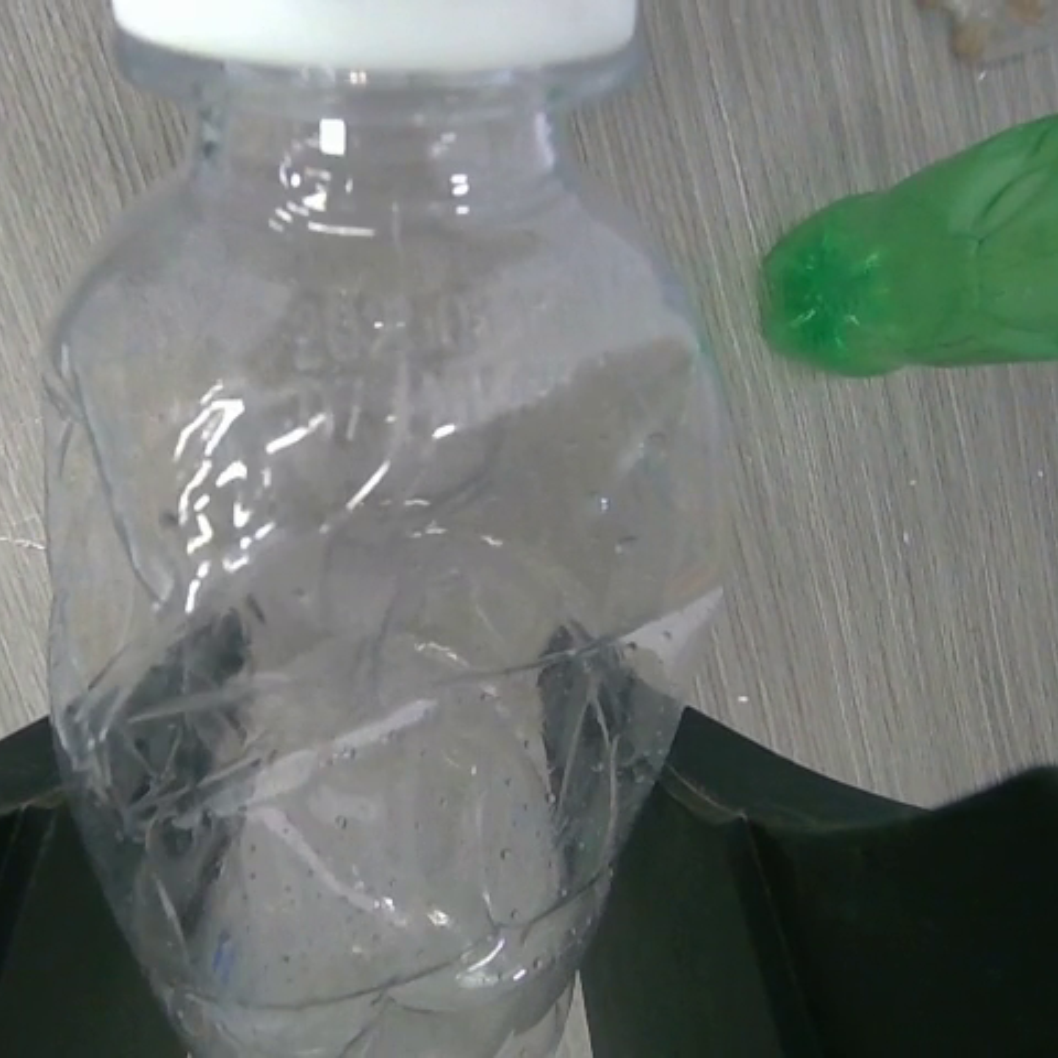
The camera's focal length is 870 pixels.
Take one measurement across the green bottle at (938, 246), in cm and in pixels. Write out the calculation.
Actual size ~ 5.5 cm
Endpoints: (932, 166), (948, 363)
Apparent size = sqrt((948 - 932)**2 + (363 - 166)**2) = 198 px
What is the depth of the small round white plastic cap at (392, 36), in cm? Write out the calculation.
Actual size ~ 16.8 cm
Endpoints: (133, 36), (631, 36)
Apparent size = 631 - 133 = 498 px
Distance from the camera = focal length * actual size / apparent size = 870 * 16.8 / 498 = 29.3 cm
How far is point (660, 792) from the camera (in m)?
0.076
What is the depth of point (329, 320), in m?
0.315
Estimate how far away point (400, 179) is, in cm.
31.5
